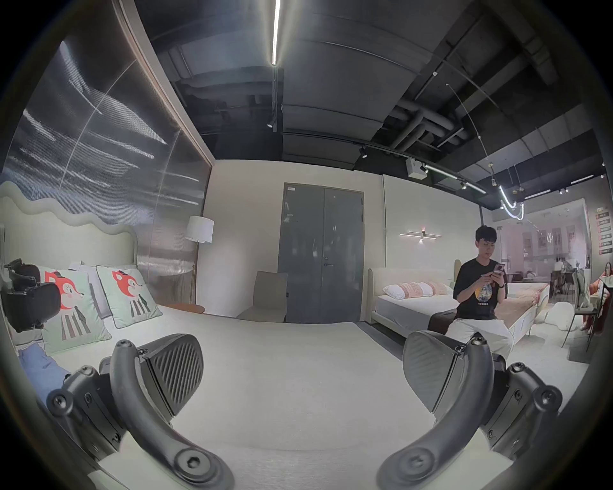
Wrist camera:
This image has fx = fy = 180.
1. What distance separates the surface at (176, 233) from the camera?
It's 2.028 meters away.
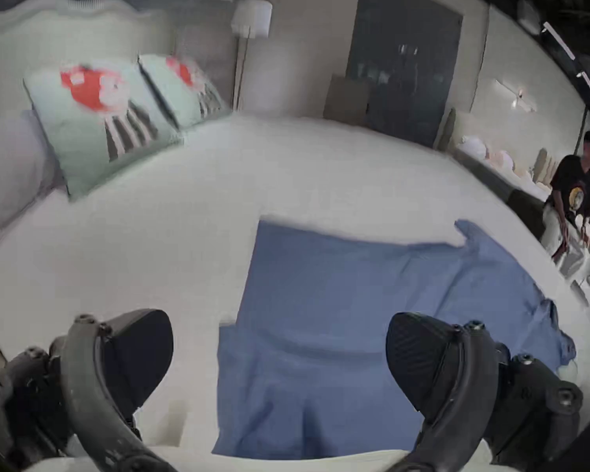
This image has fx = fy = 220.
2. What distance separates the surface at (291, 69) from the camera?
It's 2.179 meters away.
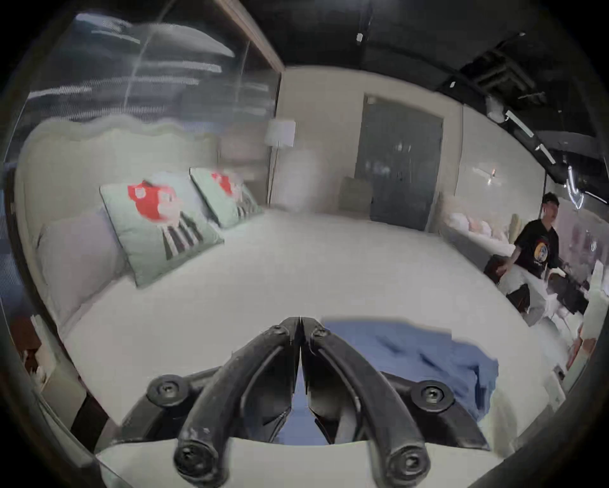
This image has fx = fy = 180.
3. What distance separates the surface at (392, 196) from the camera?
It's 2.687 meters away.
